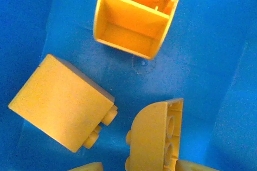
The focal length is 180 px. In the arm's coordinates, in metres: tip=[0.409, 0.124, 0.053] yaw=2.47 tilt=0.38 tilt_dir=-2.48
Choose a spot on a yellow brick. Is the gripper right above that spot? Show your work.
Yellow brick: pixel (151, 143)
Where the gripper would land: (140, 170)
Offset right in the image ~ 0.005 m
Offset up in the image ~ 0.017 m
Image right, in the arm's axes = (cos(yaw), sin(yaw)) = (cos(2.47), sin(2.47)) = (-0.783, 0.622)
Image up, in the arm's axes = (-sin(yaw), cos(yaw)) = (-0.622, -0.783)
Move = offset right * image right + offset up * image up = 0.005 * (-0.783, 0.622) + 0.017 * (-0.622, -0.783) = (-0.014, -0.010) m
Goal = tip + move = (0.409, 0.124) + (-0.014, -0.010) = (0.395, 0.114) m
Distance to move = sqrt((-0.014)**2 + (-0.010)**2) = 0.017 m
Lined up (within 0.02 m)? 0.017 < 0.02, so yes
